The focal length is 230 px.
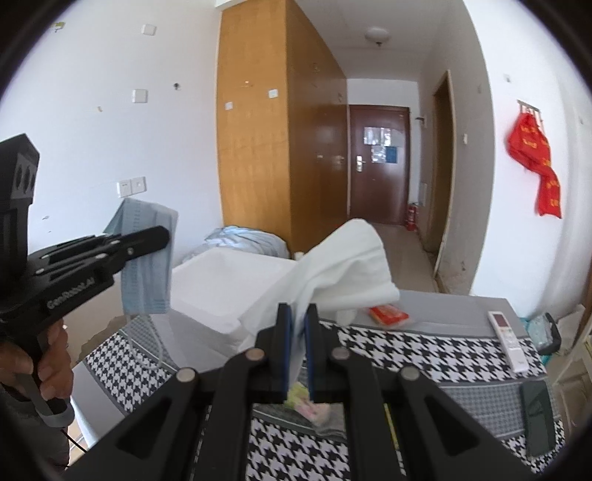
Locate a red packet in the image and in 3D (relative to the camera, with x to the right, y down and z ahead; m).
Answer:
[389, 315], at (0.186, 0.127, 0.417)

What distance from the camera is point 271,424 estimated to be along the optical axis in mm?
240

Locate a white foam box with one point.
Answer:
(222, 292)

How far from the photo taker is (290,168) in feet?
4.661

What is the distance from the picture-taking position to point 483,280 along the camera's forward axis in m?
1.062

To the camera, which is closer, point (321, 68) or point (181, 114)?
point (181, 114)

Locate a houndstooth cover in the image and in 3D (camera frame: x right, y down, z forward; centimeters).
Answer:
[426, 352], at (23.6, 18.3, 33.6)

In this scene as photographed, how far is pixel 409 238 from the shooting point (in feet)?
9.994

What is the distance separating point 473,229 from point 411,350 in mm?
1308

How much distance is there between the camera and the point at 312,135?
1724 millimetres

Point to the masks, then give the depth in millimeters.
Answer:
(148, 266), 151 millimeters

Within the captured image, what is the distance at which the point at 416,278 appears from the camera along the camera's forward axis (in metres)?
1.998

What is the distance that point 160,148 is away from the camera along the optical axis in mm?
1060

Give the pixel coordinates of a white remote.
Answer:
(507,335)

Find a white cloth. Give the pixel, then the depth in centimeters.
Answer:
(344, 266), 13.9 centimeters

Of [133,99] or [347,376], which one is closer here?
[347,376]

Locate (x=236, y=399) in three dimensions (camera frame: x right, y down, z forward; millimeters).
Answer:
(-18, 45, 57)

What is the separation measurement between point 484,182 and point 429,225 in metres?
1.540

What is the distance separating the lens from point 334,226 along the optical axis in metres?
2.914

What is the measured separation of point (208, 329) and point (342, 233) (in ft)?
0.525

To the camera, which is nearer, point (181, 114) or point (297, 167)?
point (181, 114)

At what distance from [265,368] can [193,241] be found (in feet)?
5.142

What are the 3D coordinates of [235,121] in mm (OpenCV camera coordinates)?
(-437, -934, 1386)
